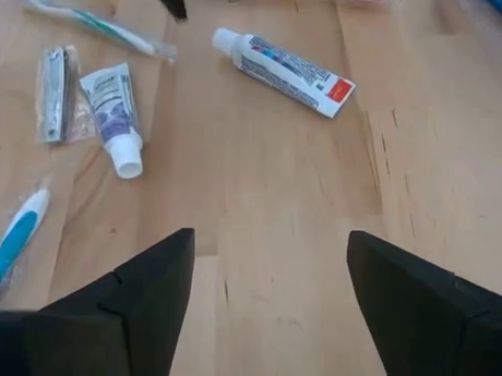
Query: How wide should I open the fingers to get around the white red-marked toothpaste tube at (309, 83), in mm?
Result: 25
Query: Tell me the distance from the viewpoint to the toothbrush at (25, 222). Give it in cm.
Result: 20.3
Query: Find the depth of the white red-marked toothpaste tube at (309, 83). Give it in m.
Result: 0.231
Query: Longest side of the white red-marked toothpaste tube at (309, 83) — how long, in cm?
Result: 10.4
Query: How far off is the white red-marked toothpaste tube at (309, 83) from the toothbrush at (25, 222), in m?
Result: 0.192
